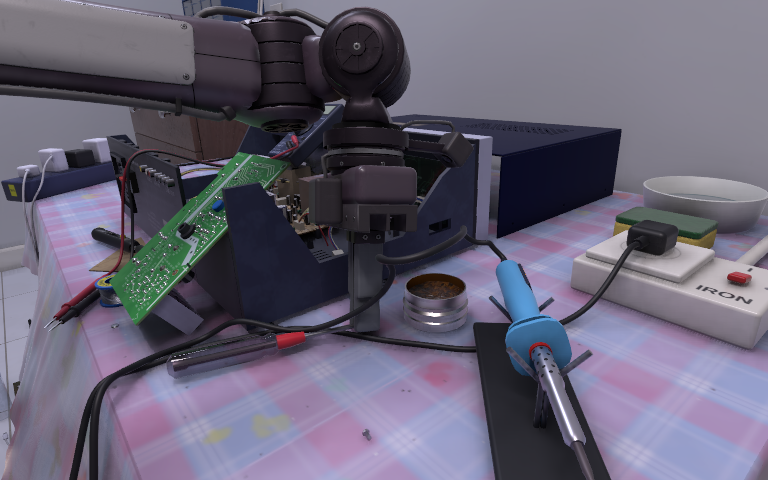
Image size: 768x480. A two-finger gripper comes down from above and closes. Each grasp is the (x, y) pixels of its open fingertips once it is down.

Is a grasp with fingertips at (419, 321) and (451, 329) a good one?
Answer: No

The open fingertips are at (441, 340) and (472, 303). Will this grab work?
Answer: Yes

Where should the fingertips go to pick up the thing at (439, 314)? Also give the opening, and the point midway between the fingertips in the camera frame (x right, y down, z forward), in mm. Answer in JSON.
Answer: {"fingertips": [[389, 313], [480, 319]], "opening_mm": 80, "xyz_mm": [44, 67, 402]}

